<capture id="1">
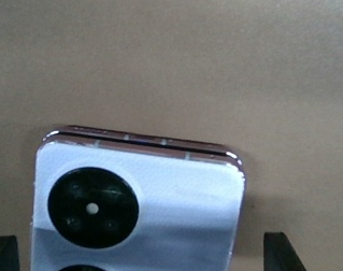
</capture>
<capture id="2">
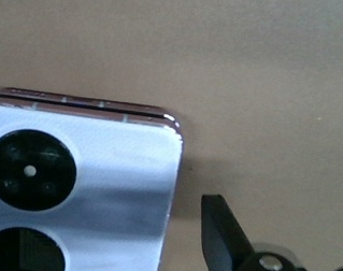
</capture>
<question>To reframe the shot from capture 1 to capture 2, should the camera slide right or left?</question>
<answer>Right</answer>
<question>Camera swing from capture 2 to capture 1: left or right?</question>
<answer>Left</answer>
